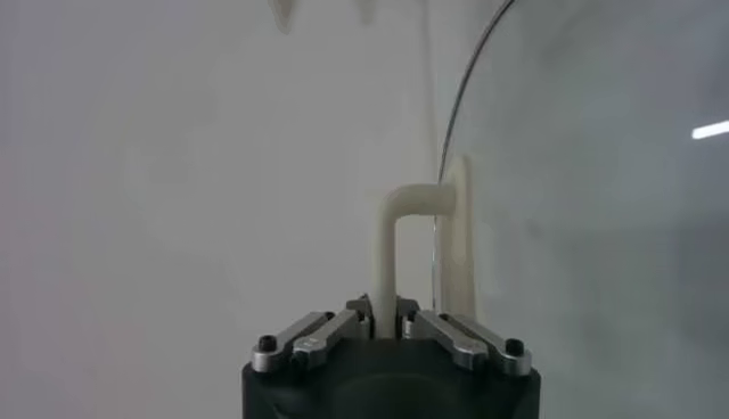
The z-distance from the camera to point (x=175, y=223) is 536 mm.
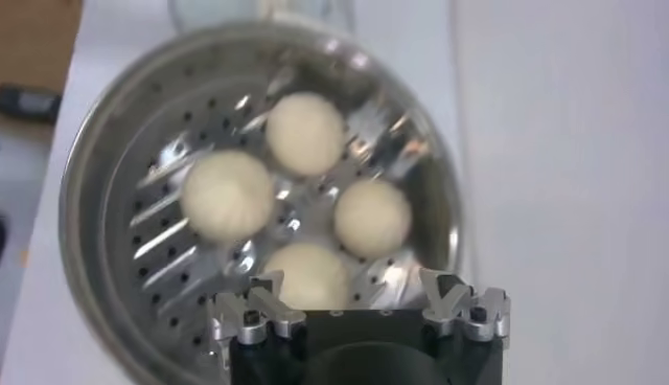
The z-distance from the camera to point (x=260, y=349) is 138 mm.
